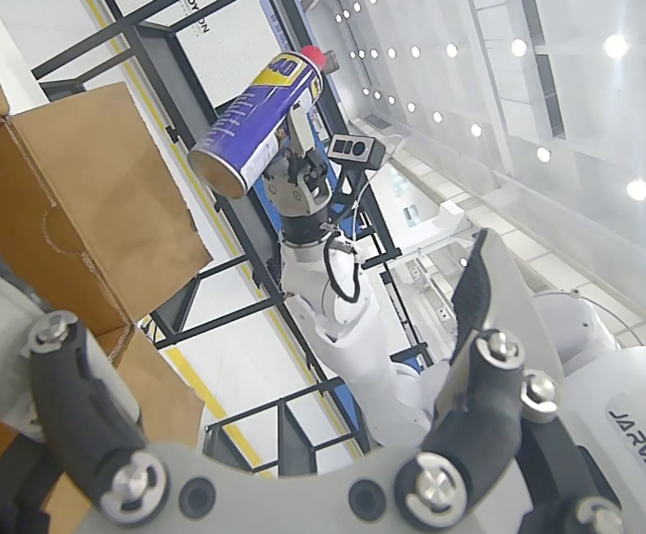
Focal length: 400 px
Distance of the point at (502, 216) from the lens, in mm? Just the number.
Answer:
6496
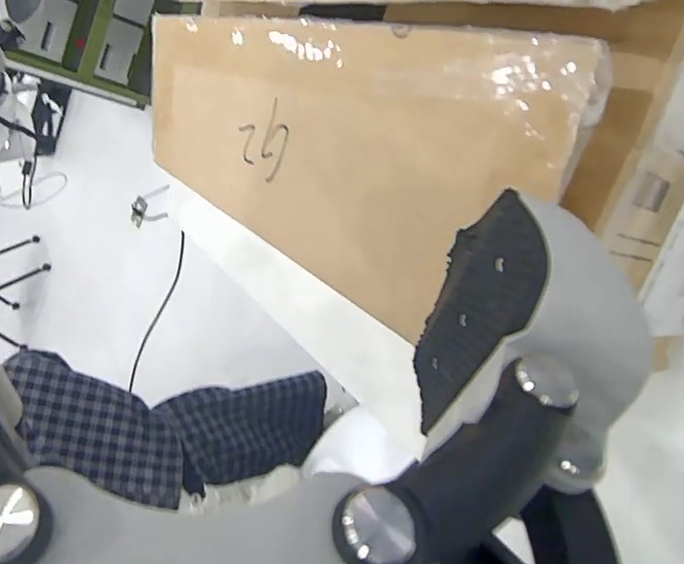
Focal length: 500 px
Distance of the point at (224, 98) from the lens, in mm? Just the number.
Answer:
291
